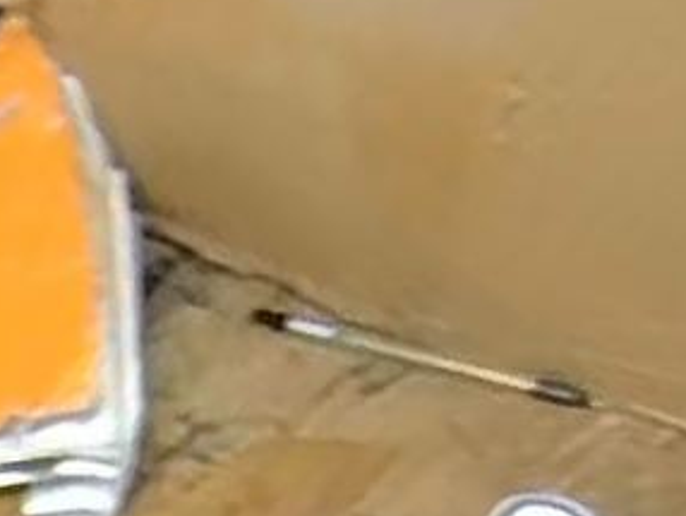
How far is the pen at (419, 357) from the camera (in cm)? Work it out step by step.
Opposite edges: (255, 311), (591, 404)
True size across the view ≈ 13.6 cm
Apparent size = √((591 − 255)² + (404 − 311)²) = 349 px
Focal length ≈ 1820 px
Distance = focal length × true size ÷ apparent size = 1820 × 13.6 ÷ 349 = 70.9 cm
